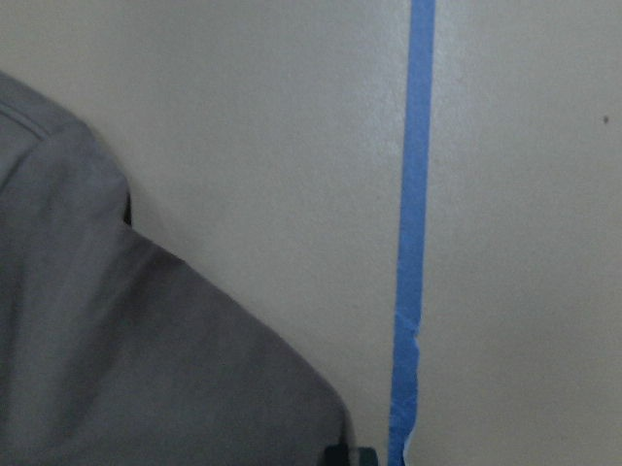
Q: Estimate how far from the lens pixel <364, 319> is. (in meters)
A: around 0.18m
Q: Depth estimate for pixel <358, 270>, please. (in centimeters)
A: around 18cm
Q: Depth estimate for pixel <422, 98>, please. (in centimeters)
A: around 19cm
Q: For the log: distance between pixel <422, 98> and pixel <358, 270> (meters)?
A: around 0.08m
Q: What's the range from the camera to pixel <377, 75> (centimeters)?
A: around 19cm
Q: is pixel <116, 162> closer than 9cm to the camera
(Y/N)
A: N
